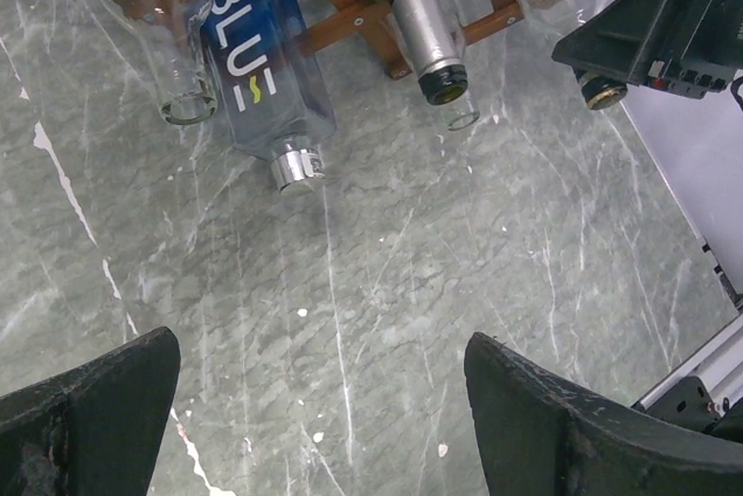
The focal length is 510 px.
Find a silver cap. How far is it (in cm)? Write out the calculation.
Position in the image: (299, 174)
Opposite edges: (275, 179), (321, 164)
Apparent size = sqrt((321 - 275)**2 + (179 - 164)**2) = 48 px
Physical size ~ 3.3 cm
Depth = focal length * physical size / apparent size = 510 * 3.3 / 48 = 35.1 cm
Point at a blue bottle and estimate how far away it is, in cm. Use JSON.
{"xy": [264, 69], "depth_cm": 32.8}
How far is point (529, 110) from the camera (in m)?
0.545
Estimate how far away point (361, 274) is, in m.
0.425
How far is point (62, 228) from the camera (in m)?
0.352
